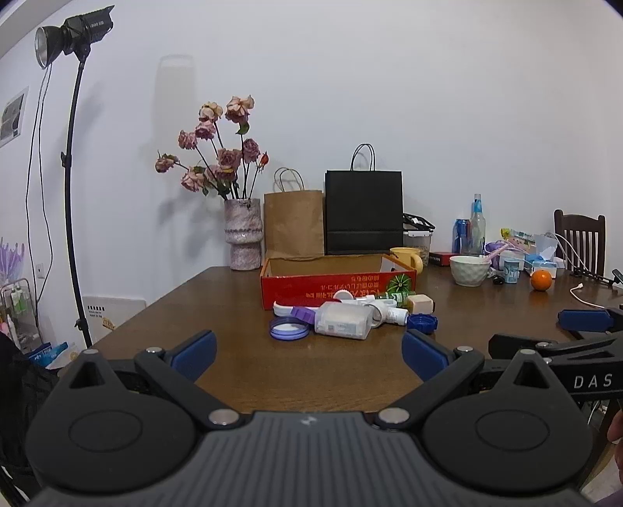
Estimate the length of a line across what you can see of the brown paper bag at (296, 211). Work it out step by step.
Physical span: about 20.9 cm
Endpoints: (264, 212), (322, 211)
Span in pixels = sqrt((322 - 264)^2 + (212 - 211)^2) = 58 px
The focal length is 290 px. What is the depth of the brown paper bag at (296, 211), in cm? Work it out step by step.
Depth = focal length * physical span / span in pixels = 290 * 20.9 / 58 = 104.5 cm
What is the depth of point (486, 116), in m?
0.95
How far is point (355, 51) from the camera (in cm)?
92.3
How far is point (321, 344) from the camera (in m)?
0.44
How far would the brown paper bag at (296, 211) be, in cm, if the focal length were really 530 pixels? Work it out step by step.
Depth = focal length * physical span / span in pixels = 530 * 20.9 / 58 = 191.0 cm
